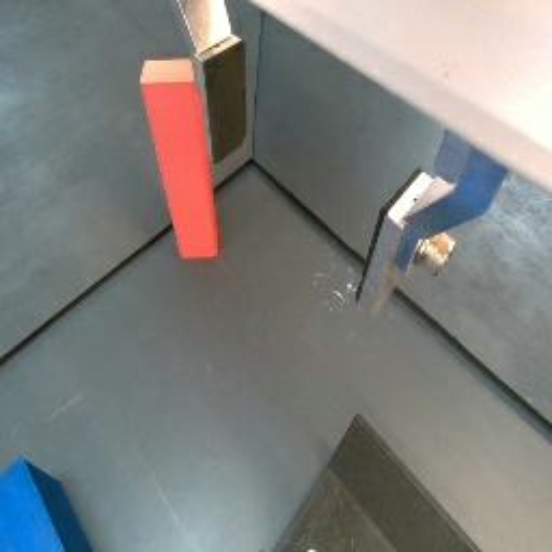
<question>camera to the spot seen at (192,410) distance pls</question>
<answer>Approx. 288 mm.</answer>
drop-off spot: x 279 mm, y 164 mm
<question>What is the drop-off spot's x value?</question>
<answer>The drop-off spot's x value is 279 mm.</answer>
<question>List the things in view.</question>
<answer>Red block, blue block, two gripper fingers, dark tray-like object, grey surfaces</answer>
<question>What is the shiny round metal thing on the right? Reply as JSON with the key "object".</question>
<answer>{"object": "bolt or screw head"}</answer>
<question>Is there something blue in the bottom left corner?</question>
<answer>Yes, there is.</answer>
